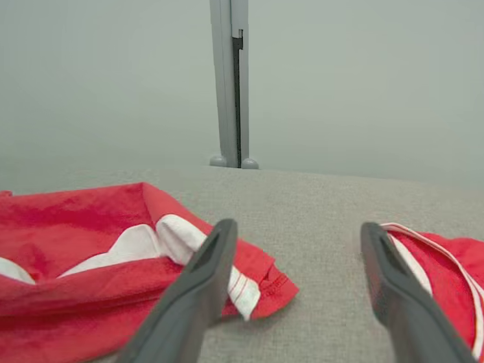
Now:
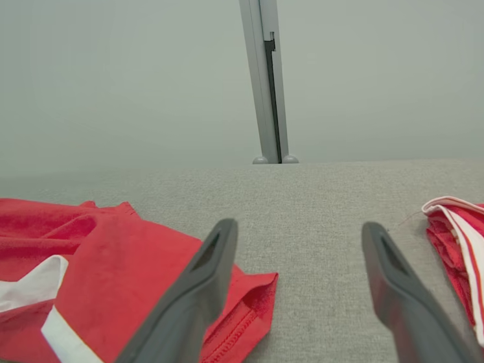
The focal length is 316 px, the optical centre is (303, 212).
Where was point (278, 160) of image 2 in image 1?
[238, 162]
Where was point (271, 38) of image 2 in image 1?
[239, 36]
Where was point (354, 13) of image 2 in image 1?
[326, 23]
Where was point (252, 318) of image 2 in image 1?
hidden
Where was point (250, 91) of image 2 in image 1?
[213, 87]
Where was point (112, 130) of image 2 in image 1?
[57, 111]
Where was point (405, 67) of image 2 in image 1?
[372, 84]
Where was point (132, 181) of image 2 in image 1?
[63, 171]
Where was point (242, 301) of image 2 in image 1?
hidden
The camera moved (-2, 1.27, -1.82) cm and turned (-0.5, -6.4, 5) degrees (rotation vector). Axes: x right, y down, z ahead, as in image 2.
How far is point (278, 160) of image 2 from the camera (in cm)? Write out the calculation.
Match in image 1: (238, 162)
Lens distortion: small
Corrected for the turn = (238, 162) rotated by (0.5, 6.4, -5) degrees = (270, 164)
Shift in x = 270 - 278 = -8 px, too small to triangulate
Depth by eye ~ 76.4 cm
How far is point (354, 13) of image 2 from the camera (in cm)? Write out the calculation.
Match in image 1: (326, 23)
Lens distortion: small
Corrected for the turn = (326, 23) rotated by (0.5, 6.4, -5) degrees = (345, 14)
Shift in x = 345 - 354 = -9 px, too small to triangulate
Depth by eye ~ 57.7 cm
